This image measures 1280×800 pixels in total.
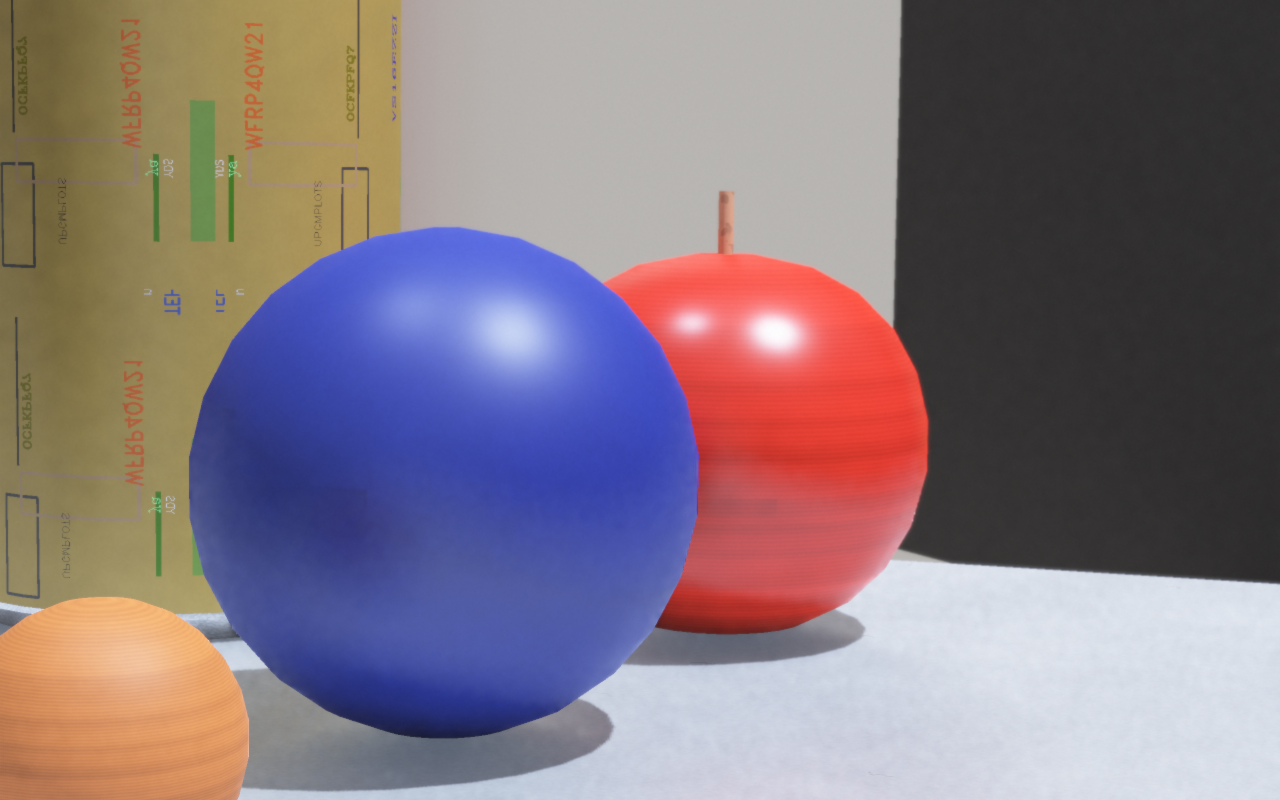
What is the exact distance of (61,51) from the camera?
34.3 centimetres

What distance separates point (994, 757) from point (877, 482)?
6.4cm

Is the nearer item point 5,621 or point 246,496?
point 246,496

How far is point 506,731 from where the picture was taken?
11.81 inches

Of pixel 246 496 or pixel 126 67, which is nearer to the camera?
pixel 246 496

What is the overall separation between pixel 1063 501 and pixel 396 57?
4.939 meters

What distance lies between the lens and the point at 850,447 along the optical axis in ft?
1.115

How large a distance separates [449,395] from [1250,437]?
14.980 feet

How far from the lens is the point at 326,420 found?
26.6 cm

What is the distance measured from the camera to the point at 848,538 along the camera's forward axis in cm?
34.4

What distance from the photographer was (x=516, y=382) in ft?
0.879

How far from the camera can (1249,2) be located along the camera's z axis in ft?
15.116

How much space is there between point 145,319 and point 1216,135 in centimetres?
457.7

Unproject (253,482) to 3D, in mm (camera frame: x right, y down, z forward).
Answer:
(-46, 10, 271)

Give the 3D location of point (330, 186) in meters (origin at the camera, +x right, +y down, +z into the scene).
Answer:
(-0.049, -0.034, 0.357)

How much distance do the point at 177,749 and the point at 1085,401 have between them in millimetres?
5010

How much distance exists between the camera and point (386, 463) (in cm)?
26.4

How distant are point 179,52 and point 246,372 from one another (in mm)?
85

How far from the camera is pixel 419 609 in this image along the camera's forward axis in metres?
0.266

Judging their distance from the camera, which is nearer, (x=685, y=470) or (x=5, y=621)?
(x=685, y=470)

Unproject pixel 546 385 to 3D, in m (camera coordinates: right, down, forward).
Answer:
(-0.011, -0.002, 0.269)
